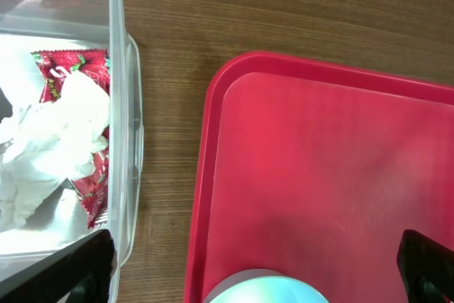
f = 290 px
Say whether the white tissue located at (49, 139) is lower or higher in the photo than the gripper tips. The white tissue located at (49, 139) is higher in the photo.
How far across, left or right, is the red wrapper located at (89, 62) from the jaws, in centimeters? 11.9 centimeters left, more or less.
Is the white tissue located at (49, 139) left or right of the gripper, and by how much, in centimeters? From here, 13.8 centimeters left.
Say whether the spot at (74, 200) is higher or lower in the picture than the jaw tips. In the picture, the spot at (74, 200) appears higher than the jaw tips.
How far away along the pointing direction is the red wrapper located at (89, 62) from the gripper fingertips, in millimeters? Around 138 millimeters to go.
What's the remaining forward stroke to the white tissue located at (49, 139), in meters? 0.102 meters along the approach axis.
